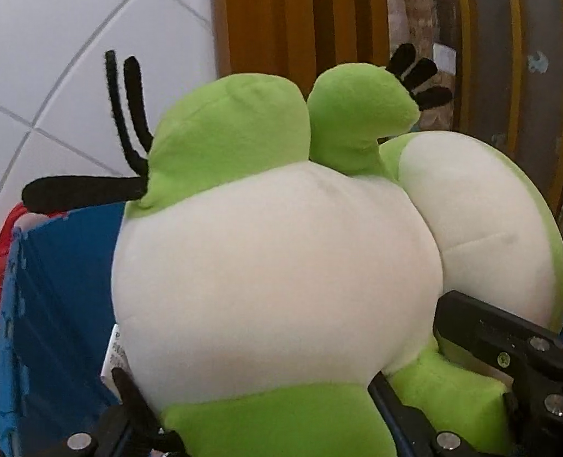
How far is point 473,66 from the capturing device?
0.994 m

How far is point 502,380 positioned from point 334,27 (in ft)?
2.685

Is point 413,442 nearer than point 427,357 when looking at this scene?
Yes

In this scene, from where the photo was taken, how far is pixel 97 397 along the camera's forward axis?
321mm

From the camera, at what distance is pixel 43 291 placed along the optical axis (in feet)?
1.127

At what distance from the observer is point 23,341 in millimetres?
189

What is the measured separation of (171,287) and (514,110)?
1261mm

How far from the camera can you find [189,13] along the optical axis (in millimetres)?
640

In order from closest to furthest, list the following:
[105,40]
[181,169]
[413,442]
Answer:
[413,442] < [181,169] < [105,40]

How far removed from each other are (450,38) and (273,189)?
1218 millimetres

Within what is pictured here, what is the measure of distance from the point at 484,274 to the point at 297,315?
0.075 metres

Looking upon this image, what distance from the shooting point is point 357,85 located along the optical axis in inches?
3.89

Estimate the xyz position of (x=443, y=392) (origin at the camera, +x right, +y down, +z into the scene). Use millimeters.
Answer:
(52, 49, 88)

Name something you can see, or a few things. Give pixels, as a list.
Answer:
- open blue bin [56,322]

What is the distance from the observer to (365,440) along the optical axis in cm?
6.7

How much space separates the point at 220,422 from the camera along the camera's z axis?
73mm

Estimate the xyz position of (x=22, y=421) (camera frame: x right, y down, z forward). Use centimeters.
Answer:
(-14.3, 10.0, 12.0)
